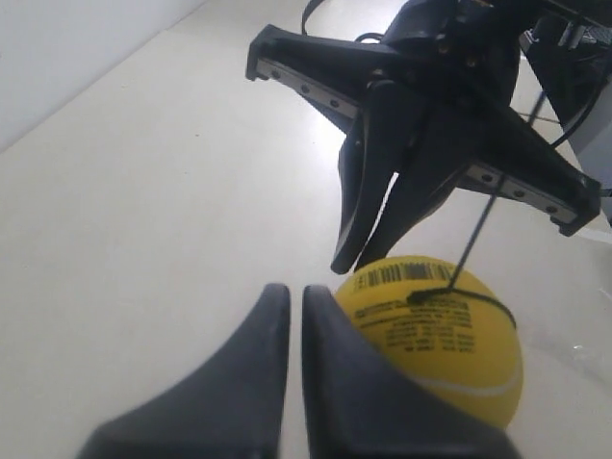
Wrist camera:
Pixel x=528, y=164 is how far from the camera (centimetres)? Somewhere near 20.3 cm.
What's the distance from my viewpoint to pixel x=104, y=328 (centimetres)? 36.8 cm or so.
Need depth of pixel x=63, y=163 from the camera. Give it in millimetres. I'd estimate 500 mm.
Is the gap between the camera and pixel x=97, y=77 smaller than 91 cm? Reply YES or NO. YES
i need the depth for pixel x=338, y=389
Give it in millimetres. Somewhere near 68 mm.
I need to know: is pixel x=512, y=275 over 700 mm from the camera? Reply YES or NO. NO
